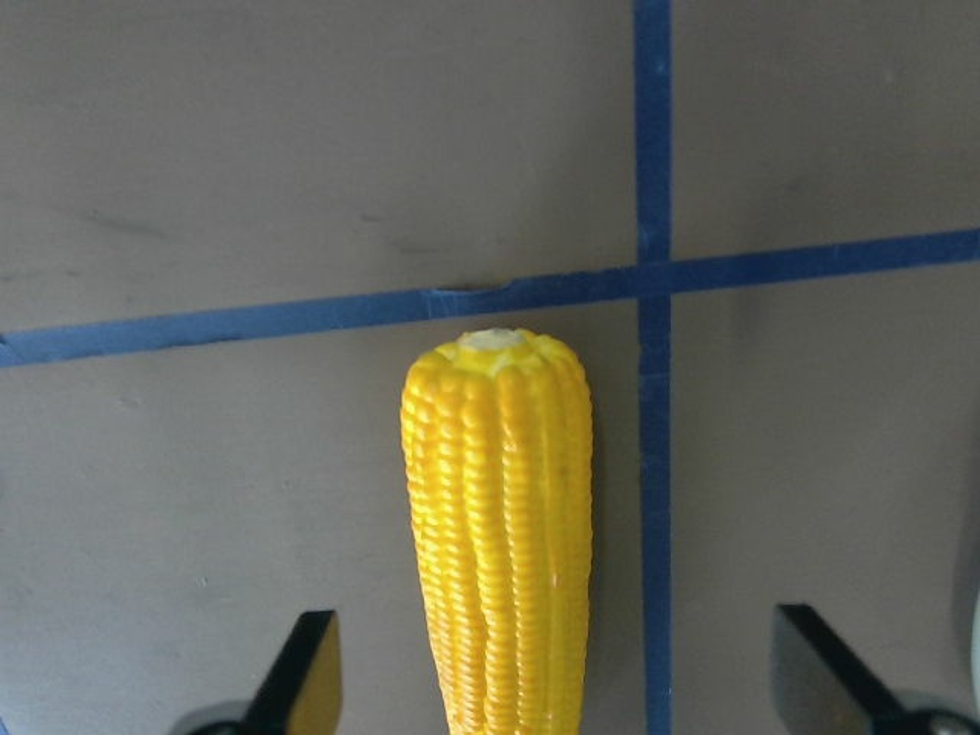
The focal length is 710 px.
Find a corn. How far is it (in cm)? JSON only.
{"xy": [495, 401], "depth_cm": 17.5}
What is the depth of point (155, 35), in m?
0.176
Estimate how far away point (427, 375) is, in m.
0.181
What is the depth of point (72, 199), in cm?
18.9
